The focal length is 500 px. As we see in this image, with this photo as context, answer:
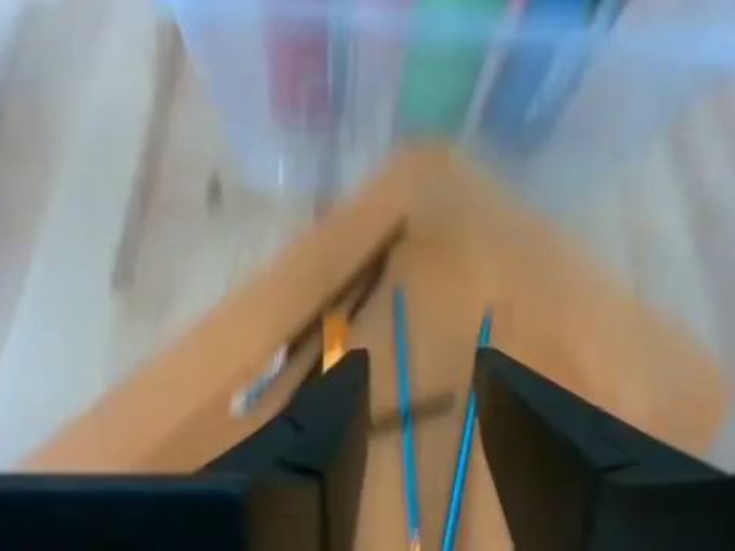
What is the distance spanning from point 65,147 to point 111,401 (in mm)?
159

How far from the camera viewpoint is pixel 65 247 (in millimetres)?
277

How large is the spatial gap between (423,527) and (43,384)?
0.200 meters

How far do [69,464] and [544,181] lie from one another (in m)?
0.289

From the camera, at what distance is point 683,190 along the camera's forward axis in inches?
12.68

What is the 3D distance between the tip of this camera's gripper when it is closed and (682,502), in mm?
67

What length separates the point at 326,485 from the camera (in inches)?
2.39

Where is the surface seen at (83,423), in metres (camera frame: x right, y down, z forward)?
(-0.138, 0.072, 0.242)

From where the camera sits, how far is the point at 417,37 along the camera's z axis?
17.9 cm

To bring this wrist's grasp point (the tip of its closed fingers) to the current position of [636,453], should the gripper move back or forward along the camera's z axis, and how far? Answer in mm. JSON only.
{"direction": "back", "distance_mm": 48}

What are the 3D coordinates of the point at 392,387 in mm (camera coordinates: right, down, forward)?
(13, 59, 260)

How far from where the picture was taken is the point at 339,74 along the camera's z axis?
20.1 centimetres

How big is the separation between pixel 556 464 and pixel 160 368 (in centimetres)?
23.1

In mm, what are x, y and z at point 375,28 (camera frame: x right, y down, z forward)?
(3, -87, 175)

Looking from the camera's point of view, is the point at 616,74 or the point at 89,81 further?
the point at 89,81

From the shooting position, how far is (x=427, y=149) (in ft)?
0.760

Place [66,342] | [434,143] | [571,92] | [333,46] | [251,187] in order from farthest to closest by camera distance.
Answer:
1. [251,187]
2. [66,342]
3. [434,143]
4. [571,92]
5. [333,46]

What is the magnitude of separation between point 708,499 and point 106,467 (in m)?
0.257

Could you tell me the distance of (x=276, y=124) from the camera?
0.242m

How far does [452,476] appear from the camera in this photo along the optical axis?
9.65 inches

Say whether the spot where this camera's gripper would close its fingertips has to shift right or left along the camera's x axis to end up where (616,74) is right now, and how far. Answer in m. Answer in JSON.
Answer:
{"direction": "right", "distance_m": 0.086}

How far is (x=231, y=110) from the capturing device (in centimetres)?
23.4

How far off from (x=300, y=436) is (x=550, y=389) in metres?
0.043

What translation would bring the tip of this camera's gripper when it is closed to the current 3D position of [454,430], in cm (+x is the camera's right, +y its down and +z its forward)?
(3.2, 6.0, 14.5)

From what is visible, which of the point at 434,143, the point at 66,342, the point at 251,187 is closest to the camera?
the point at 434,143

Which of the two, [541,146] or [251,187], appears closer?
[541,146]

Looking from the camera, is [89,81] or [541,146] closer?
[541,146]
